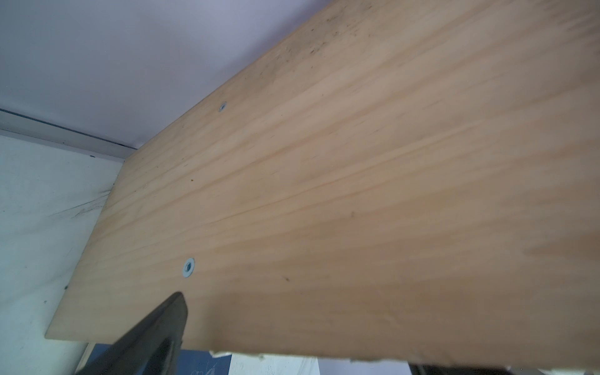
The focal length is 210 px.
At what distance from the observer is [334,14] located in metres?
0.15

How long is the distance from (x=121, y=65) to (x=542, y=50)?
0.29m

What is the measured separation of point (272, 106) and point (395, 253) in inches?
4.58

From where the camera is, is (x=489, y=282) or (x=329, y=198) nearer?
(x=489, y=282)

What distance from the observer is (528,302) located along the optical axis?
50 mm

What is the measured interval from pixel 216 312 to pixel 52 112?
314mm

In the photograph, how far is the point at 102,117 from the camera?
0.866 feet

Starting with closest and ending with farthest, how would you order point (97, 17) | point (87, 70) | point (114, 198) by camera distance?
point (97, 17), point (87, 70), point (114, 198)

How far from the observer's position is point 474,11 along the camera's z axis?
89mm

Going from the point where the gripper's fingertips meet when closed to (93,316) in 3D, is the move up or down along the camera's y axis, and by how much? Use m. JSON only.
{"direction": "down", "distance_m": 0.045}

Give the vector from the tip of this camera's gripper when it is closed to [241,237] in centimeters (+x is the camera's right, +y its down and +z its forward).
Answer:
(-2.7, -2.5, 1.7)

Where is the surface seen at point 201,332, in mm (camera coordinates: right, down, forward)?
(-44, 65, 100)

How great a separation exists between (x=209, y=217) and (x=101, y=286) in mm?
132

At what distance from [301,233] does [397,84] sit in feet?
0.25

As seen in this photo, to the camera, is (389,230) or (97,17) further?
(97,17)

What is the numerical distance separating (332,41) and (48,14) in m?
0.22

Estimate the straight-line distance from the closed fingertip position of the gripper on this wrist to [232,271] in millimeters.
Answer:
34

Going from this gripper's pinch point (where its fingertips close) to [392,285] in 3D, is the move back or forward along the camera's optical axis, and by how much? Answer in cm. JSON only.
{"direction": "back", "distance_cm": 2.8}

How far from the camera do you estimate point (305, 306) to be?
7.9 centimetres

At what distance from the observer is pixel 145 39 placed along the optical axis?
7.45 inches

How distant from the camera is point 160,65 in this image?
0.705 feet

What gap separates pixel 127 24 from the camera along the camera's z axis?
176 millimetres

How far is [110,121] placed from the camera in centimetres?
27.2

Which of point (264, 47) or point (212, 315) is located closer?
point (212, 315)

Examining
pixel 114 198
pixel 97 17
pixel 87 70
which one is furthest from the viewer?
pixel 114 198

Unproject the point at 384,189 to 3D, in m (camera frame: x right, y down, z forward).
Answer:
(0.034, 0.002, 0.080)

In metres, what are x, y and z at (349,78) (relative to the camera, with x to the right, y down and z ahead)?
(0.030, -0.054, 0.115)
